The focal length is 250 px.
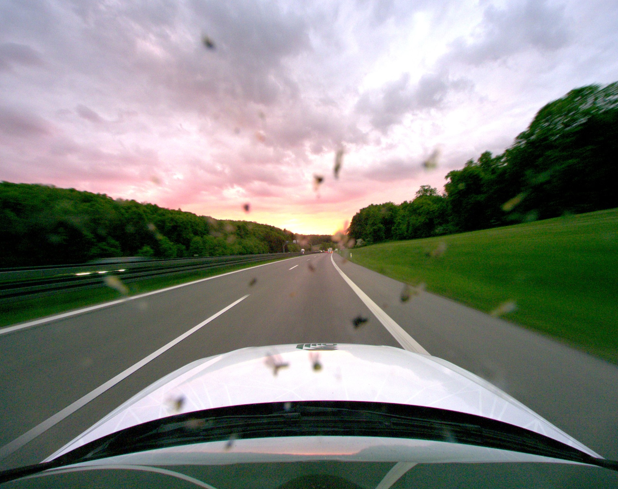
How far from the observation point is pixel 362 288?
32.8 ft

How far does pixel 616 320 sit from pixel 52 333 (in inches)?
416

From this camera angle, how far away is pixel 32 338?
4.65 meters

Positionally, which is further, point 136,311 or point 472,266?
point 472,266

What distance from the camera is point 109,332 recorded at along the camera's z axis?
490cm

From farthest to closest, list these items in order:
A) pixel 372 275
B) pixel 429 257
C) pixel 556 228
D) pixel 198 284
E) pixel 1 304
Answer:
pixel 556 228, pixel 429 257, pixel 372 275, pixel 198 284, pixel 1 304

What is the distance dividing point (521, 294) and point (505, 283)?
176 cm

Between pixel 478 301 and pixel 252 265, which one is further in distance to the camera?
pixel 252 265

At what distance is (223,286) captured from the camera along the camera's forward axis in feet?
36.5

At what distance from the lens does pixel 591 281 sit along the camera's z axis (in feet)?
19.0

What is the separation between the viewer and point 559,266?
7182 millimetres

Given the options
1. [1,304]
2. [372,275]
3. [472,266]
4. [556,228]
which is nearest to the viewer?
[1,304]

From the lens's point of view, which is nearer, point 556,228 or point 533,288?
point 533,288

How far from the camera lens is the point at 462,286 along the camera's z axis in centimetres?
766

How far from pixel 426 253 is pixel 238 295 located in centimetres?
1392

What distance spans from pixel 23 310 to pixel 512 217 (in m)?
79.5

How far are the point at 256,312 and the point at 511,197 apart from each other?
82.7 m

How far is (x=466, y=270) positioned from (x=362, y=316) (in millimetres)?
7290

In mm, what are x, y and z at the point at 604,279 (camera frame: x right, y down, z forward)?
(6992, 820, 5773)

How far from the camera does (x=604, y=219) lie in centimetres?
2214

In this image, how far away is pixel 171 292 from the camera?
9.76 meters

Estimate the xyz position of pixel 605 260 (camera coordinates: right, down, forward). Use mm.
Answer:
(7456, 411, 6143)

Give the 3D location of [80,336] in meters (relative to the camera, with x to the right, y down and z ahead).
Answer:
(-4.22, 1.69, 4.68)
